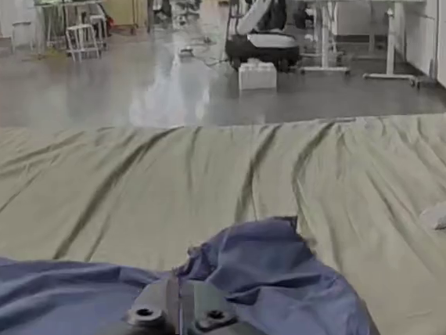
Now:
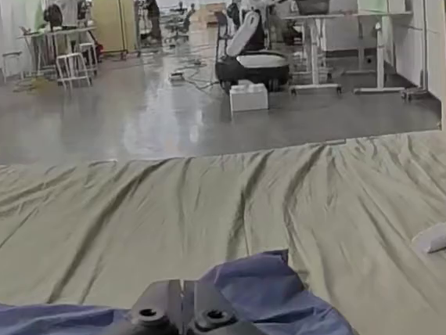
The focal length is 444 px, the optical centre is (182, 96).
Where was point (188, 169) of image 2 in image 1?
[198, 137]
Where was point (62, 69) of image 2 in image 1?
[71, 40]
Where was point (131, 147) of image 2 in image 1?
[137, 119]
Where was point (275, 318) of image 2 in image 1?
[282, 283]
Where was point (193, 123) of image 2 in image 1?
[200, 99]
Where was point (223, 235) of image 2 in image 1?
[231, 200]
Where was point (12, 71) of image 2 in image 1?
[21, 41]
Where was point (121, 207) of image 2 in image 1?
[129, 171]
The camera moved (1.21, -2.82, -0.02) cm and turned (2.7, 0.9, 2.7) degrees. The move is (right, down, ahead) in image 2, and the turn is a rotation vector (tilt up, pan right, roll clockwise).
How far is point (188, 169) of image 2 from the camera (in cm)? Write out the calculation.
In image 1: (198, 137)
Lens distortion: small
With the camera's turn undone = (198, 137) rotated by (-2.7, -0.9, -2.7) degrees = (194, 158)
Shift in y = 158 - 169 = -11 px
Pixels from centre = 158 - 96 = 62 px
Depth = (focal length * move down - pixels from centre * move ahead) / shift = (444 * (-2.82) - 62 * (-0.02)) / (-11) = (-1252.08 - (-1.24)) / (-11) = -1250.84 / (-11) = 113.7 cm
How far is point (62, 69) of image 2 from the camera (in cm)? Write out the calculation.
In image 1: (71, 40)
Lens distortion: small
With the camera's turn undone = (71, 40) rotated by (-2.7, -0.9, -2.7) degrees = (62, 66)
Shift in y = 66 - 69 = -3 px, too small to triangulate
Depth by eye ~ 597.9 cm
